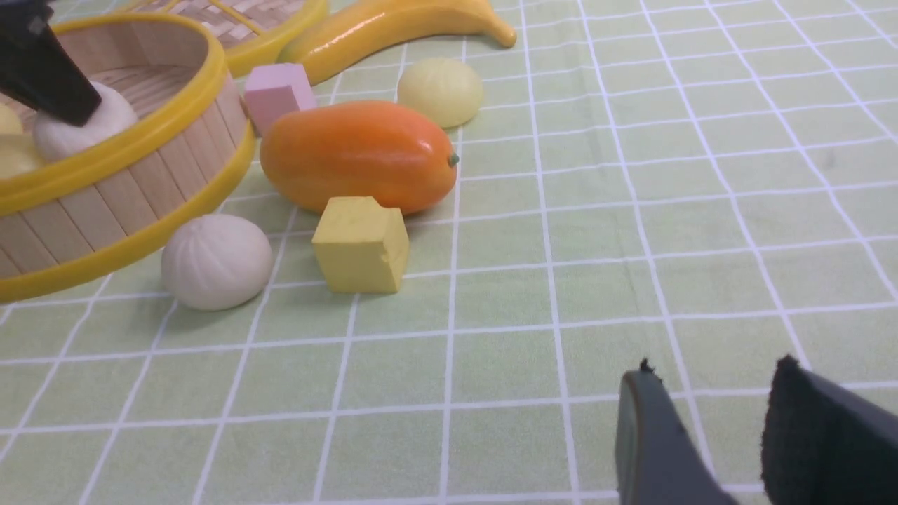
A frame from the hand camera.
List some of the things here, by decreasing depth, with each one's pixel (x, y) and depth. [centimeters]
pink cube: [271, 92], 41.5 cm
pale yellow round object: [19, 153], 35.5 cm
yellow wooden basket: [88, 215], 33.3 cm
yellow block: [360, 245], 29.3 cm

